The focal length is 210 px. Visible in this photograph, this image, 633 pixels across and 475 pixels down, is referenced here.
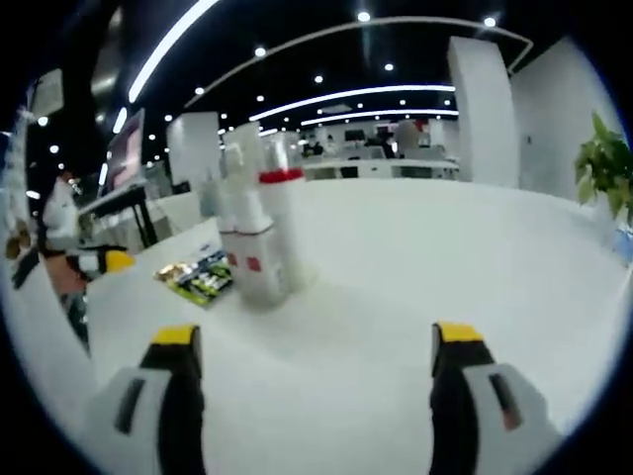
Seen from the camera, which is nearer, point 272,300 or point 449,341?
point 449,341

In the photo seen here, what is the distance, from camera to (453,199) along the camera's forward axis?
52.0 cm

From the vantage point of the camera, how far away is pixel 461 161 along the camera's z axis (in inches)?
82.81

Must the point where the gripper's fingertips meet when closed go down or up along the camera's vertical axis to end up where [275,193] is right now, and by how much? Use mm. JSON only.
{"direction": "up", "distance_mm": 95}

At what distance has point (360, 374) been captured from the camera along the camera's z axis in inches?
4.82

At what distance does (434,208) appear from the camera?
0.46 metres

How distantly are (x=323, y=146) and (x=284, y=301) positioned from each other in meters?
5.42

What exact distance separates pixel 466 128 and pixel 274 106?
4.42 metres

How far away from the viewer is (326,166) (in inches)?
103.85

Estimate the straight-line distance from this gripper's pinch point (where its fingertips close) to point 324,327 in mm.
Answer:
52

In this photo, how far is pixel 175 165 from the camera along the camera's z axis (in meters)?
3.30

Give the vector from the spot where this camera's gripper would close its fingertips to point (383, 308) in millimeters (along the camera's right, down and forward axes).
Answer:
(53, 14, 57)

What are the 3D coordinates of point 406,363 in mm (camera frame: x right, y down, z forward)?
(66, 95, 123)

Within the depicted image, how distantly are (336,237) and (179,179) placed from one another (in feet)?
13.96

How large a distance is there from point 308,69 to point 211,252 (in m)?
4.11

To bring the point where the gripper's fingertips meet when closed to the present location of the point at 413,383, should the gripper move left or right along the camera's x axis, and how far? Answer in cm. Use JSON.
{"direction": "right", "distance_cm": 5.6}

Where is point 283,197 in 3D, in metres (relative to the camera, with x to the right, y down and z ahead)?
(-0.031, -0.036, 0.188)

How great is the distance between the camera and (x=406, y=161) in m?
2.24

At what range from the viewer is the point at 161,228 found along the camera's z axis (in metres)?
1.68

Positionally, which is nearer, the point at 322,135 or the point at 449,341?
the point at 449,341

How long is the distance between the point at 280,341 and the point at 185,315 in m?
0.13

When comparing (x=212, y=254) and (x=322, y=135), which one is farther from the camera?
(x=322, y=135)

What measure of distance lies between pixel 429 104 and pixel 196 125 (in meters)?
5.61

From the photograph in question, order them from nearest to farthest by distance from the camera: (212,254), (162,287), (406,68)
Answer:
(162,287) < (212,254) < (406,68)

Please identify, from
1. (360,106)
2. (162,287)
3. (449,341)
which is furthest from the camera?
(360,106)

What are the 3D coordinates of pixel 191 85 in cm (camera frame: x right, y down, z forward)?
(-228.9, -275.5, 249.9)

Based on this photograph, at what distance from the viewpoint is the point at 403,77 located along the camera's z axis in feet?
9.83
